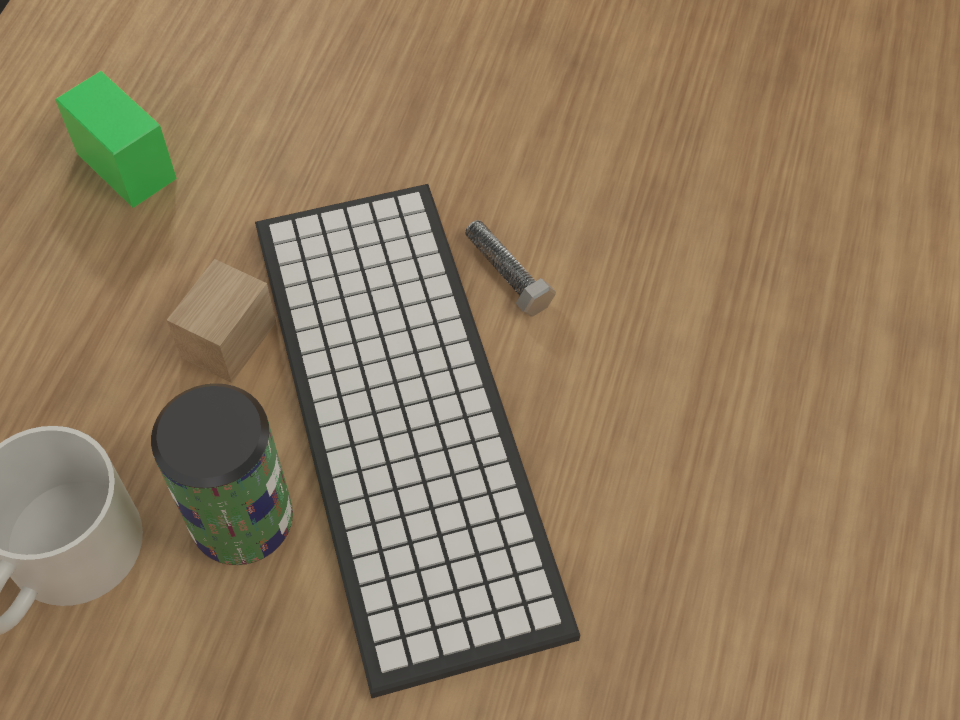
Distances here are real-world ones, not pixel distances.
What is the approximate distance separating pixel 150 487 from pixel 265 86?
1.150ft

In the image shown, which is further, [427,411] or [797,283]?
[797,283]

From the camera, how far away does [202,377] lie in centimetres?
87.2

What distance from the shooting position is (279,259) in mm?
902

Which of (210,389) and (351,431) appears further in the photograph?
(351,431)

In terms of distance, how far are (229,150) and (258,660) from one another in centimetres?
40.1

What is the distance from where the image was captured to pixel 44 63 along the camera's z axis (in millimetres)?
1018

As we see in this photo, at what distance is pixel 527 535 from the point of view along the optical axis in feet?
2.611

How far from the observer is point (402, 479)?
2.673 ft

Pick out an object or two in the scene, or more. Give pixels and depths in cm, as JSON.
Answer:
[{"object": "keyboard", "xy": [411, 444], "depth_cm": 83.1}, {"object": "block", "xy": [222, 320], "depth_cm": 83.8}]

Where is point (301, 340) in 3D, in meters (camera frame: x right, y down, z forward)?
(-0.121, -0.013, 0.867)

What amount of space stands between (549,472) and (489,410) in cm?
5.7

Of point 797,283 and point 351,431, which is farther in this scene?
point 797,283

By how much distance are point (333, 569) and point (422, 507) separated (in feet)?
0.223

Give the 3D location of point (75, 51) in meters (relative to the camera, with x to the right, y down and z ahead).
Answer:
(-0.325, -0.248, 1.025)

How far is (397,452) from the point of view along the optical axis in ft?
2.706

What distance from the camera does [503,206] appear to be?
94.8 centimetres

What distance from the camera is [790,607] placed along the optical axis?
0.791m
